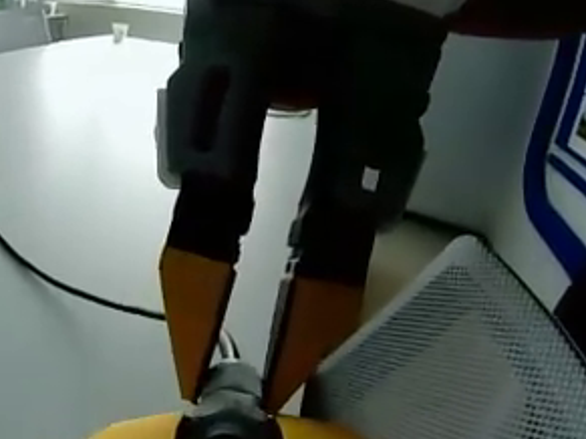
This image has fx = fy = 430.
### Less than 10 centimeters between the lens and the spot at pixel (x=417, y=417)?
no

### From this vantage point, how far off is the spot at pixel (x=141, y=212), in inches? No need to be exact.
Somewhere near 19 inches.

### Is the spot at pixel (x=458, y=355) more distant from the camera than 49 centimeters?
no

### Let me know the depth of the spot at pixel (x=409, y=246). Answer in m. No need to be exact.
2.36 meters.

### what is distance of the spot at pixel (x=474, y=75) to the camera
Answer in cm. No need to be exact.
Looks like 215 centimeters.

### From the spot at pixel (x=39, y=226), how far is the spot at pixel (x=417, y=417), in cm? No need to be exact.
40 centimeters

